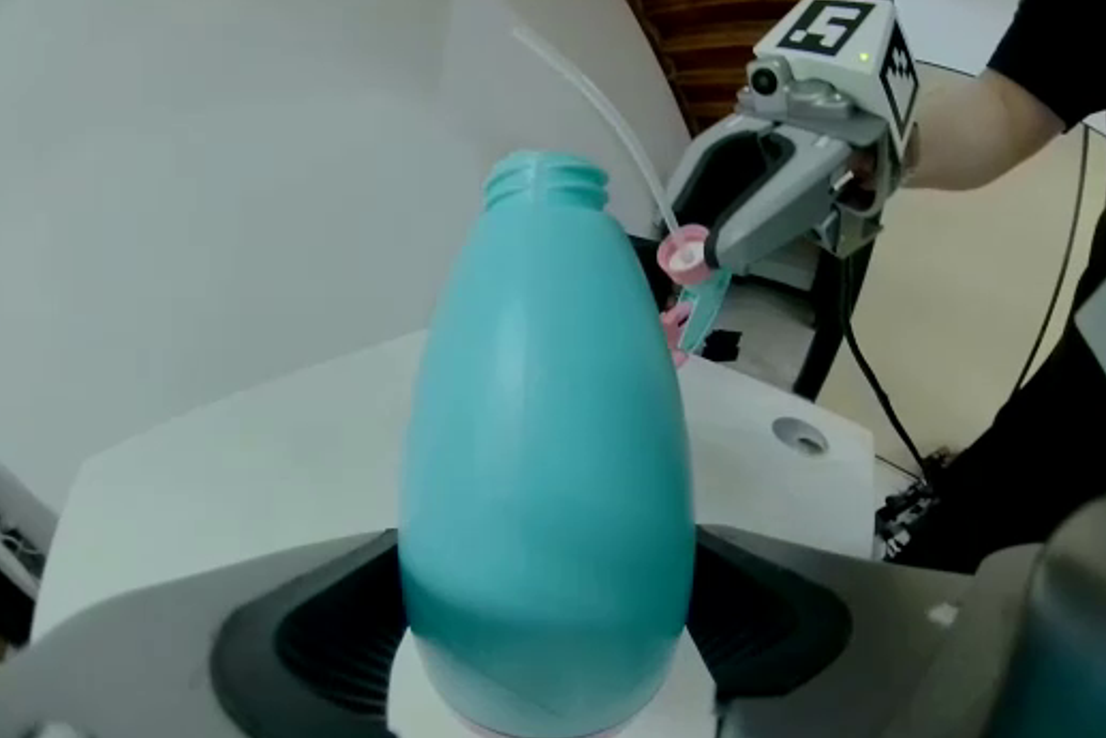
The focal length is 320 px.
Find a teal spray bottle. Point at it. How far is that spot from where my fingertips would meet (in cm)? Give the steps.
Where the fingertips would meet: pixel (568, 525), depth ~ 11.0 cm
Teal spray bottle: pixel (544, 480), depth ~ 5.3 cm
Ahead = object depth - fingertip depth = 5.3 - 11.0 = -5.7 cm
Right of the fingertips ~ -0.8 cm
Down from the fingertips ~ -3.6 cm
Straight-line distance = sqrt(ahead**2 + right**2 + down**2) = sqrt((-5.7)**2 + (-0.8)**2 + (-3.6)**2) = 6.8 cm
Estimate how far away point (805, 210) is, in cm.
12.6
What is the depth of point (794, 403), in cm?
34.3
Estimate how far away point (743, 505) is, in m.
0.23
